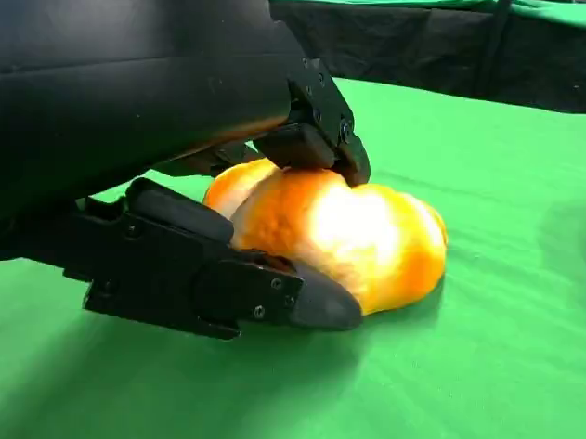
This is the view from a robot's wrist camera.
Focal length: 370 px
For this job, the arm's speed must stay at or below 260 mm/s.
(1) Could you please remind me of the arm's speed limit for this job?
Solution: The arm's speed limit is 260 mm/s.
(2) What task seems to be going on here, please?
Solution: Grasping a bread-like item
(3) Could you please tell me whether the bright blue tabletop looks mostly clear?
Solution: The surface is green, not blue.
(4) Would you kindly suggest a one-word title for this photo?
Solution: Grip
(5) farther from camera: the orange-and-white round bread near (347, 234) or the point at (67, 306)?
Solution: the point at (67, 306)
